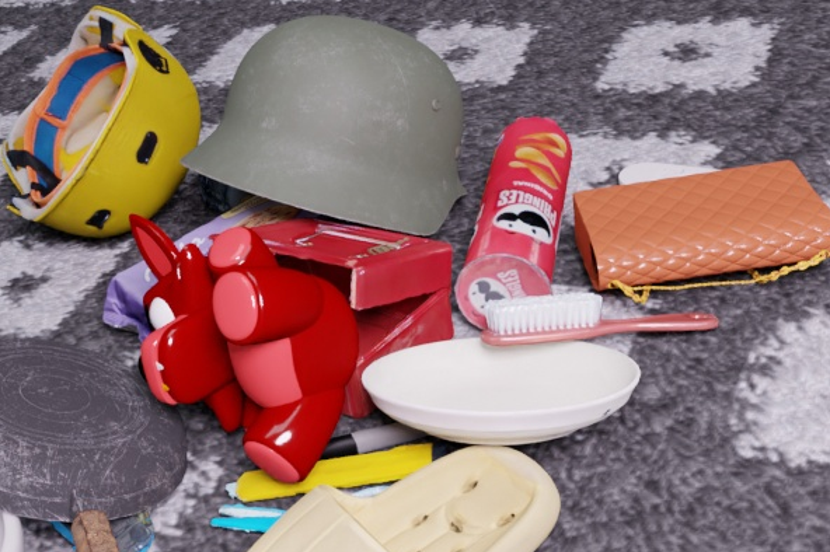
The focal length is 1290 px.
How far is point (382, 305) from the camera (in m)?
0.92
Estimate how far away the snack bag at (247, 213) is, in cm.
108.1
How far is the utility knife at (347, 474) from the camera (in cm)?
86.9
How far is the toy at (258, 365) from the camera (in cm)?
88.9
